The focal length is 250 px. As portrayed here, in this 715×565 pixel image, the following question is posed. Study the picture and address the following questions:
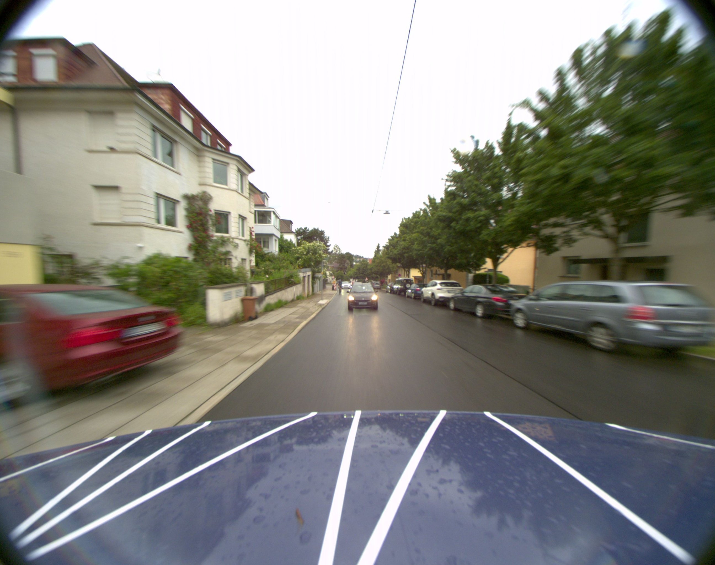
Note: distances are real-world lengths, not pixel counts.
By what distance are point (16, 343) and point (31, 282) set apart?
5.21 m

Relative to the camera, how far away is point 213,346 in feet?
21.1

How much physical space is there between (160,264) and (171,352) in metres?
9.16

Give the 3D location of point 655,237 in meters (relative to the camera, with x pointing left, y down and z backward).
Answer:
(-11.68, -1.90, -9.89)

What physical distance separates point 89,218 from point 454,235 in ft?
56.5

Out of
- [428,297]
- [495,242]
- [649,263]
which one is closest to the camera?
[649,263]

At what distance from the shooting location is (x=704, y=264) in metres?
8.54

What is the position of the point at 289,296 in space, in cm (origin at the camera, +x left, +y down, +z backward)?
(463, 72, -1679)

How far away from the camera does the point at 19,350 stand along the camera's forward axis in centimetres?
280

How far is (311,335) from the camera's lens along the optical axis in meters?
8.06

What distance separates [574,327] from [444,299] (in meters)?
9.02

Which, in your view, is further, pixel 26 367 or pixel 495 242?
pixel 495 242

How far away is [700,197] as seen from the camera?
653 cm

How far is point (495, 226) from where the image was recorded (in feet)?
44.3

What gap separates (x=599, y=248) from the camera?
12.0 m

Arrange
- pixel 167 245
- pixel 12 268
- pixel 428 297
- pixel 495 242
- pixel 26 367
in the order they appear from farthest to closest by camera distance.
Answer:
pixel 428 297
pixel 495 242
pixel 167 245
pixel 12 268
pixel 26 367

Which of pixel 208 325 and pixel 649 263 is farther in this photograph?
pixel 649 263

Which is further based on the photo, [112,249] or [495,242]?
[495,242]

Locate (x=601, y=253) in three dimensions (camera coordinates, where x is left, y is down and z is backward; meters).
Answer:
(-11.53, -1.51, -11.91)

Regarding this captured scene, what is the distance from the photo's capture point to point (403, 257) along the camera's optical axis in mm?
30417

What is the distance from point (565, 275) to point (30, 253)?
2107 centimetres

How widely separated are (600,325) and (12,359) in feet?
31.7

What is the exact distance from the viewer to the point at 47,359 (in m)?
2.79
